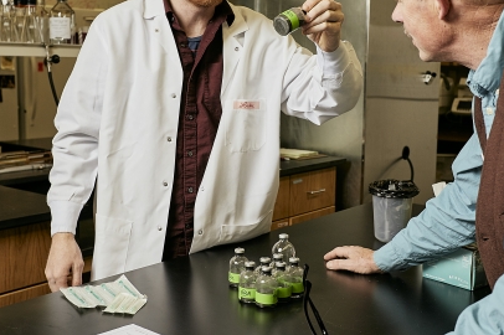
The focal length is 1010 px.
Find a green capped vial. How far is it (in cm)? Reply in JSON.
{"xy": [247, 283], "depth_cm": 173.7}
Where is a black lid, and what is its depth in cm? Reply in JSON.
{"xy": [394, 189], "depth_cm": 204.0}
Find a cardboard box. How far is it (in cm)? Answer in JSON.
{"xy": [458, 268], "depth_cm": 182.7}
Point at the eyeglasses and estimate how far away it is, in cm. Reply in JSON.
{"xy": [319, 320], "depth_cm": 162.1}
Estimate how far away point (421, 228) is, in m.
1.824
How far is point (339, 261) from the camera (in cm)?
189.1
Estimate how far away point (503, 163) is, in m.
1.440
